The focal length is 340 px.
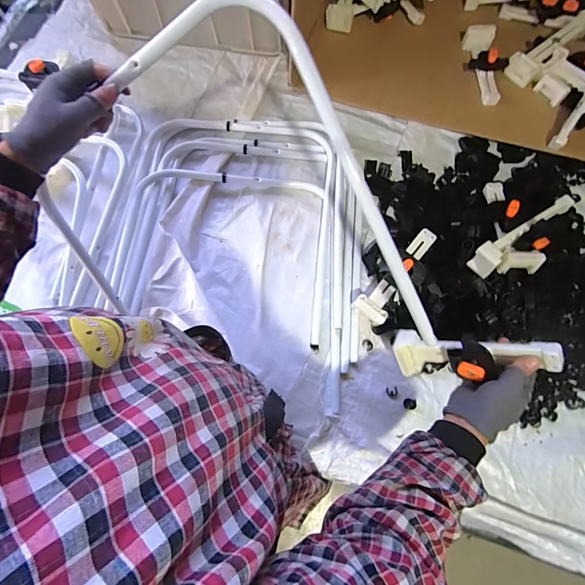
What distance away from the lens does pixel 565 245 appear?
65.3 cm

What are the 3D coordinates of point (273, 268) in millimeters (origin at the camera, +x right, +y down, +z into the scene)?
(-38, -48, 675)

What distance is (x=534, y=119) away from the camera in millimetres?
788

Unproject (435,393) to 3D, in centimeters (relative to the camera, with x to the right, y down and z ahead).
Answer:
(25.2, 17.8, 60.4)

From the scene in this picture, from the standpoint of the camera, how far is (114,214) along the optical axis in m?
0.704

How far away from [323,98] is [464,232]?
422mm

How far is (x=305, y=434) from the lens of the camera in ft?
1.902

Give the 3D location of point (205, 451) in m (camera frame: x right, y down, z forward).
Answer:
(-0.051, 0.094, 0.202)

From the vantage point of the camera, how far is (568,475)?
56.8 centimetres

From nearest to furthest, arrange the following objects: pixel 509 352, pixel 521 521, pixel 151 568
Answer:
pixel 151 568
pixel 509 352
pixel 521 521

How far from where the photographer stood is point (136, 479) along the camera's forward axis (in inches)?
6.32

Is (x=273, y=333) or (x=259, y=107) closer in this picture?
(x=273, y=333)

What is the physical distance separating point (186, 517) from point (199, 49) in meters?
1.019

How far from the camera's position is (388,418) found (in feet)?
1.948

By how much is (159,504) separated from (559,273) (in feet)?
2.414

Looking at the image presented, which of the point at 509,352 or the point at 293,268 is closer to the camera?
the point at 509,352

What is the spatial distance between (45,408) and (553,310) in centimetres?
72.9

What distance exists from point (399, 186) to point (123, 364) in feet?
2.172

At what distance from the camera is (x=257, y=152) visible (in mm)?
749

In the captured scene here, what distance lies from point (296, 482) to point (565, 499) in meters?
0.461

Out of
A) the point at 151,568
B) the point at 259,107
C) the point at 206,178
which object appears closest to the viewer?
the point at 151,568

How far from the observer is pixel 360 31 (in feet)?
2.859

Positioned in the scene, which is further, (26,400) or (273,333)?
(273,333)
